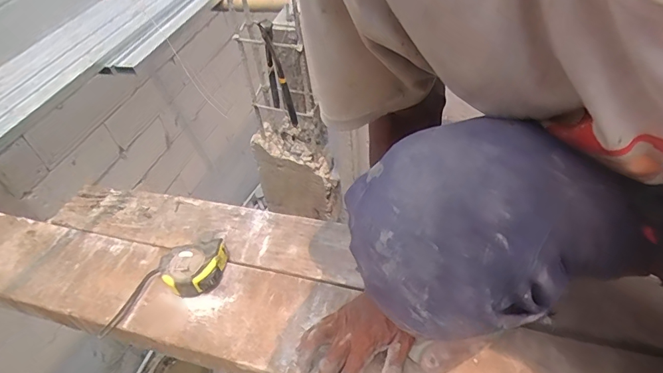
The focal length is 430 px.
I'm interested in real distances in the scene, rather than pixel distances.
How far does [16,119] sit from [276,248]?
867 millimetres

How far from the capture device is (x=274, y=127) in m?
1.010

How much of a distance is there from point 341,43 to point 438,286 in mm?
199

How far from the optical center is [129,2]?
1.488 m

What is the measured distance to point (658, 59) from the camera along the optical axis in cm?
19.8

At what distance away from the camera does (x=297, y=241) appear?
716mm

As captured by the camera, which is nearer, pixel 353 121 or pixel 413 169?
pixel 413 169

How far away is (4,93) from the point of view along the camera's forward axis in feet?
4.105

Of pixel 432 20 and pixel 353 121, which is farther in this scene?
pixel 353 121

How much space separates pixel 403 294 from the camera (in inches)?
9.15

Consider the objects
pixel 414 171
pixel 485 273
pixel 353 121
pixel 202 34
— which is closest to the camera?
pixel 485 273

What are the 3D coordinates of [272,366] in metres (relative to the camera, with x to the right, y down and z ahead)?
(-0.079, 0.240, 0.572)

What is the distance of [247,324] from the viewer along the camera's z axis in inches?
23.99

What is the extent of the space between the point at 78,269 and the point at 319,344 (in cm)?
43.2

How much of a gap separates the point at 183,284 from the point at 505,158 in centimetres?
52.1

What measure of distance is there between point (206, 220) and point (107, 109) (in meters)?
1.320

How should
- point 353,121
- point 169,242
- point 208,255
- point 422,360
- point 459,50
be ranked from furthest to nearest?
point 169,242, point 208,255, point 422,360, point 353,121, point 459,50

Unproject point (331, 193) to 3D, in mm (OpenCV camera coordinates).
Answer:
(1, 17, 1036)

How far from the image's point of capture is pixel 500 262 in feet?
0.671

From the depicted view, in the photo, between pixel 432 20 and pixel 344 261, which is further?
pixel 344 261

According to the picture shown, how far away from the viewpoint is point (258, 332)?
59.9 cm

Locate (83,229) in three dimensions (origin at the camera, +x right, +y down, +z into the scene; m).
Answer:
(-0.448, 0.079, 0.776)

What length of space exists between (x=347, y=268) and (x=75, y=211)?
543 millimetres
